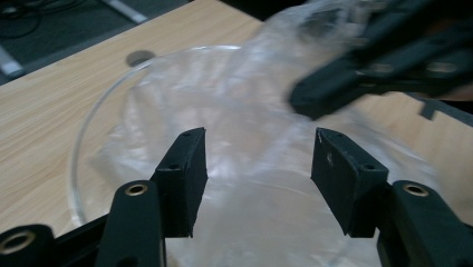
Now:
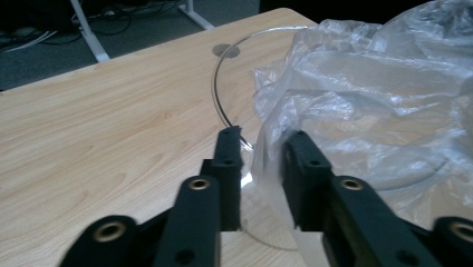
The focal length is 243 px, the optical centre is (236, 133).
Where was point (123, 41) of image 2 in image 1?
[35, 44]
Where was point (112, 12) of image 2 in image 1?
[12, 9]
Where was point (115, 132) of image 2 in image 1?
[5, 193]
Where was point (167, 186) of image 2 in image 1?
hidden
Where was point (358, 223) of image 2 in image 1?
on the gripper
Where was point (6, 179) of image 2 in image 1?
out of view
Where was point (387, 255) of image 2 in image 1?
on the gripper
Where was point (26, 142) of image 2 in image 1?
out of view
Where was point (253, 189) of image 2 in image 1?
hidden
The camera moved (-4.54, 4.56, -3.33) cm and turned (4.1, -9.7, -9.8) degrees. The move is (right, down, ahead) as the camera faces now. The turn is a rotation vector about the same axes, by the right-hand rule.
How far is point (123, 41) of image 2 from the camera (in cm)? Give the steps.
In image 1: (35, 44)
Lens distortion: small
Corrected for the turn = (35, 44) rotated by (-4.1, 9.7, 9.8) degrees = (114, 46)
Parallax in x = 114 - 123 = -9 px, too small to triangulate
Depth ≈ 161.1 cm
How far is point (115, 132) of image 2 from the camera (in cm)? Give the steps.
In image 1: (5, 193)
Lens distortion: small
Corrected for the turn = (5, 193) rotated by (-4.1, 9.7, 9.8) degrees = (64, 170)
Parallax in x = 64 - 115 = -51 px
Pixels from centre = 64 - 236 = -172 px
Depth = (focal length * move right - pixels from centre * move ahead) / parallax = (243 * (-4.54) - (-172) * (-3.33)) / (-51) = (-1103.22 - 572.76) / (-51) = -1675.98 / (-51) = 32.9 cm
